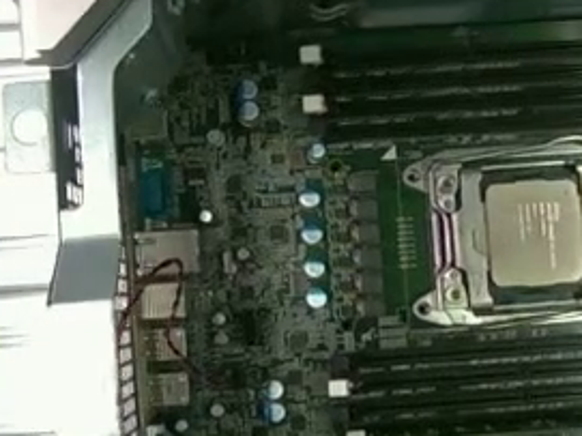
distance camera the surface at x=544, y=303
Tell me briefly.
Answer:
About 350mm.
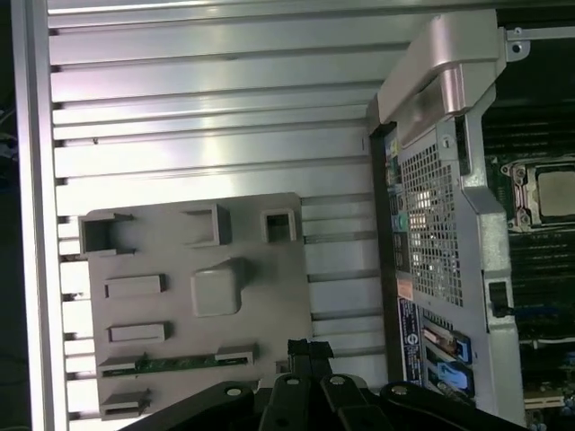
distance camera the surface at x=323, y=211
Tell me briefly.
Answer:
About 369mm.
